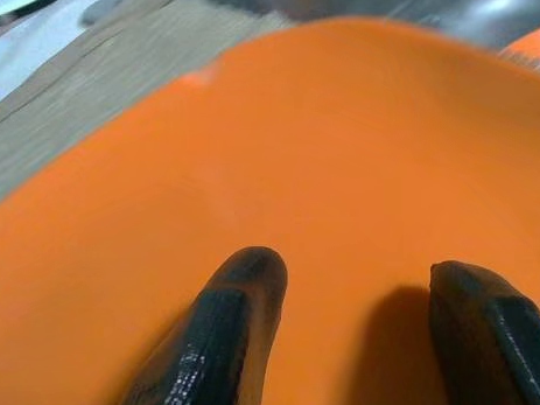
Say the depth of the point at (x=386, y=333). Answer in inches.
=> 3.9 inches
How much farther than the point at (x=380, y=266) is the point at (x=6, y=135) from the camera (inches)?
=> 4.7 inches
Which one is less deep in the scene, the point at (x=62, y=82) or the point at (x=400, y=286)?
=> the point at (x=400, y=286)
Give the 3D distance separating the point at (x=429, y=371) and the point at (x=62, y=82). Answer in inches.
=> 9.1 inches
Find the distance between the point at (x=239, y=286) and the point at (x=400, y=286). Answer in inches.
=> 1.8 inches
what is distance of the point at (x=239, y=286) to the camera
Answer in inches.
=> 3.1 inches
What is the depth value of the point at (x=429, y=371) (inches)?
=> 3.5 inches
